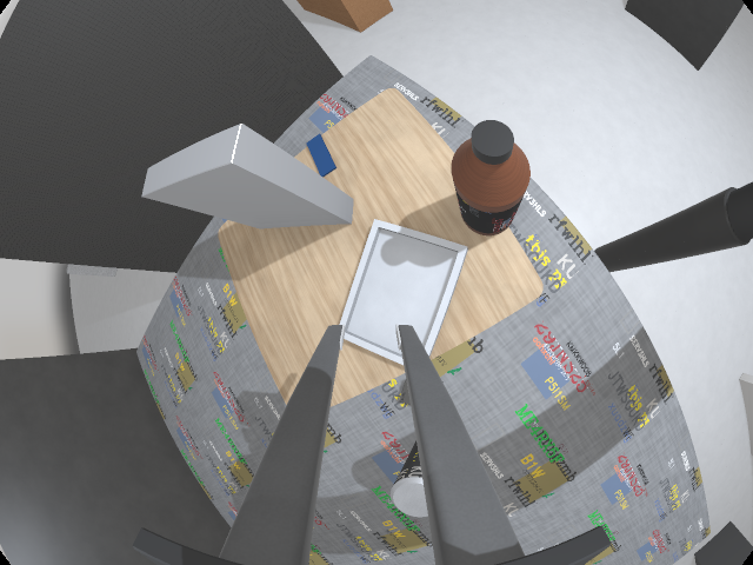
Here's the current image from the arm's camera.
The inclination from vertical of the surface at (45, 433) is 0°.
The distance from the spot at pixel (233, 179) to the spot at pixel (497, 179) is 21.6cm.
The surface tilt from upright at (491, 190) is 32°.
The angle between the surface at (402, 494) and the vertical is 90°.
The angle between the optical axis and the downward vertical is 20°.
